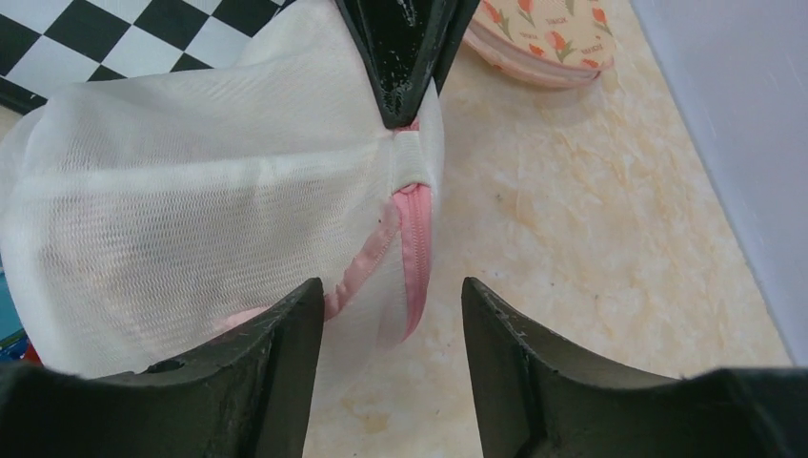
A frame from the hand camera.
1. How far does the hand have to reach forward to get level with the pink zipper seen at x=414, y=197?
1.4 centimetres.
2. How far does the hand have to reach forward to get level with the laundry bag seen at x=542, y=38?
29.4 centimetres.
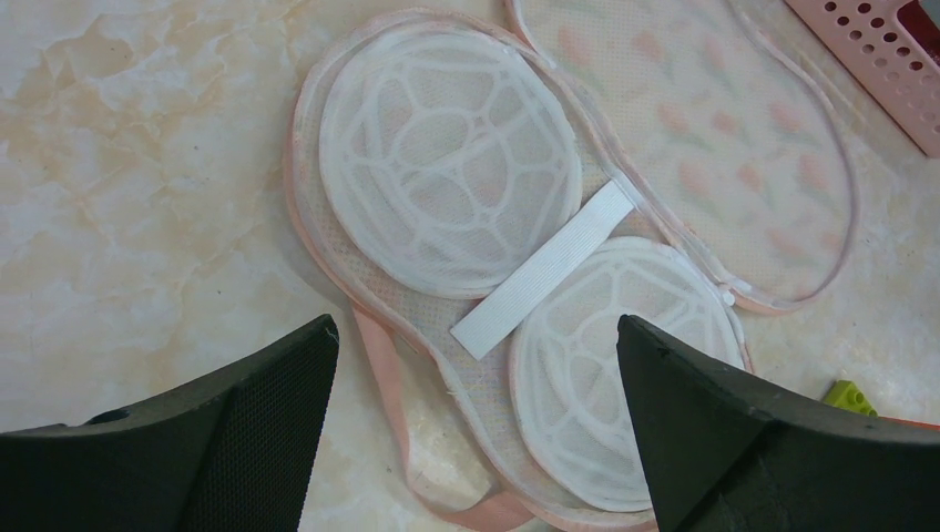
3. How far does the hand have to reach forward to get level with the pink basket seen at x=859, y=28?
28.7 centimetres.
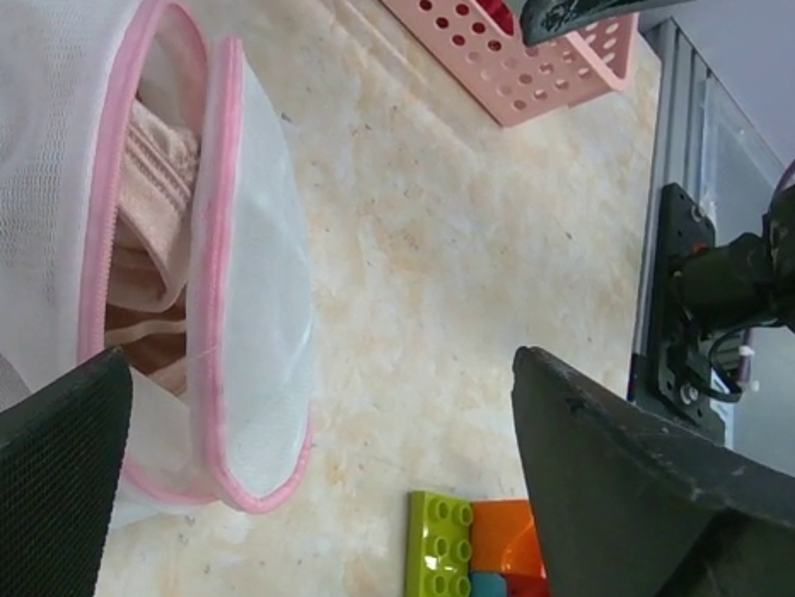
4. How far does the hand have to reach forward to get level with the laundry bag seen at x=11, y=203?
3.0 centimetres.
